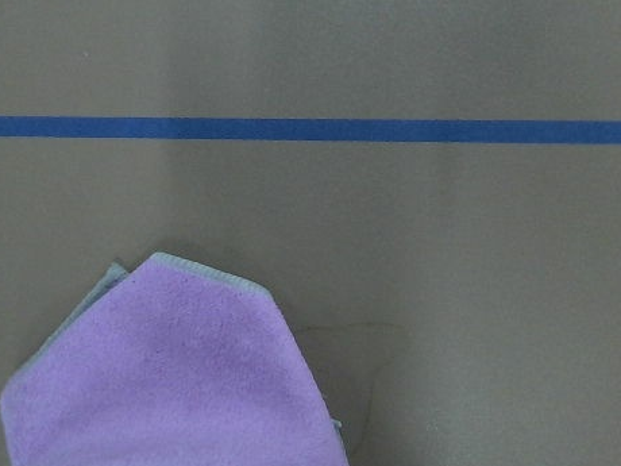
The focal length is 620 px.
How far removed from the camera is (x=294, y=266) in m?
0.30

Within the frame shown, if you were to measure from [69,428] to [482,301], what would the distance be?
193 mm

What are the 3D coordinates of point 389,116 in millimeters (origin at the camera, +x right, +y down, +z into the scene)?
(36, -54, 290)

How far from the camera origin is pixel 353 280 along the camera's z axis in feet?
0.97

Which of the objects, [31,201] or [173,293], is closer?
[173,293]

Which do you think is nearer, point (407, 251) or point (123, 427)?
point (123, 427)

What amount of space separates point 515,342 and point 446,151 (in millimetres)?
92

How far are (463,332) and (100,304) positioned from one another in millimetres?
169

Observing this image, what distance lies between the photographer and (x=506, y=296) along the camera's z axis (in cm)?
28.7

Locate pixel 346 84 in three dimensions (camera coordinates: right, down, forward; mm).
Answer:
(17, -69, 291)

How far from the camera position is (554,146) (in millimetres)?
283

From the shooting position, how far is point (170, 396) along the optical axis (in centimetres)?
28.0

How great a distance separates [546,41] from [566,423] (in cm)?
17.2

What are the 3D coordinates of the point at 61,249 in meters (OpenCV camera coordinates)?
(-0.125, 0.008, 0.309)

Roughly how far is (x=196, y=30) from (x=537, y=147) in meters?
0.17

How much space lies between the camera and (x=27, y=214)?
0.31 meters

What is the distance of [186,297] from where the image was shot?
286 mm

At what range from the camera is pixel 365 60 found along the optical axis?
0.29 metres

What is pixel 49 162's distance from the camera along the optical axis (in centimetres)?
30.8

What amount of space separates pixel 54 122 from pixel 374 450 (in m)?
0.22
